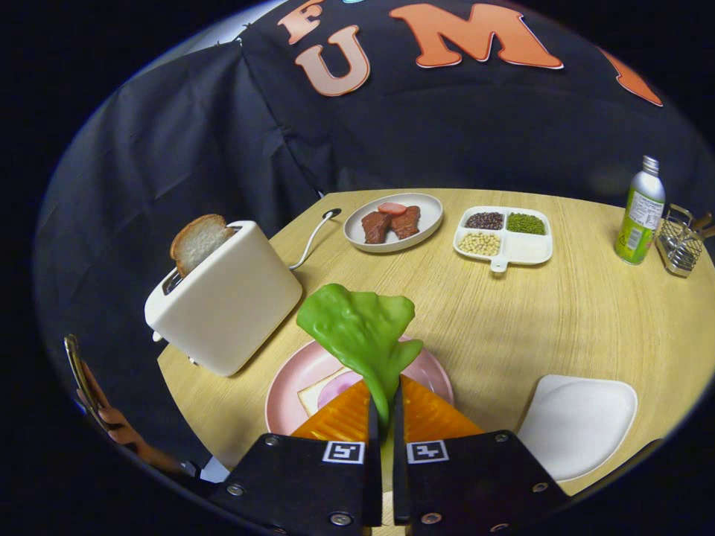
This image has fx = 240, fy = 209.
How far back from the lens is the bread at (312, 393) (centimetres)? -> 21.4cm
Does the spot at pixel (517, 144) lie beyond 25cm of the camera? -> Yes
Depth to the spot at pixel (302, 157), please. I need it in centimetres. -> 96.7cm
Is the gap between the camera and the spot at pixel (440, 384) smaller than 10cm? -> No
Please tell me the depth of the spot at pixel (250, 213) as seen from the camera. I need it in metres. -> 0.976m
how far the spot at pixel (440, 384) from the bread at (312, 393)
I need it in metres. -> 0.126m
